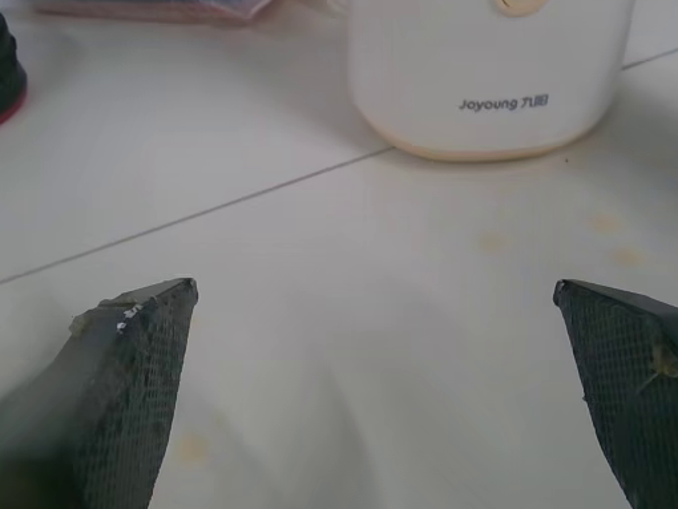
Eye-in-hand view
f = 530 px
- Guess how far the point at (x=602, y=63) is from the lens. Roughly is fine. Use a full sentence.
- Measured from the camera, the point at (x=602, y=63) is 23 cm away.
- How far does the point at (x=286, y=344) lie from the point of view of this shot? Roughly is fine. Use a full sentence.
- From where the picture was taken, the point at (x=286, y=344) is about 19 cm away.
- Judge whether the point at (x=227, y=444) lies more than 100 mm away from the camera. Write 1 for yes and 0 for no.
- 1
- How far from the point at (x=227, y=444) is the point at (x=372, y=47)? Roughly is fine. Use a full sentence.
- Taking depth into account, the point at (x=372, y=47) and the point at (x=227, y=444) are 18 cm apart.
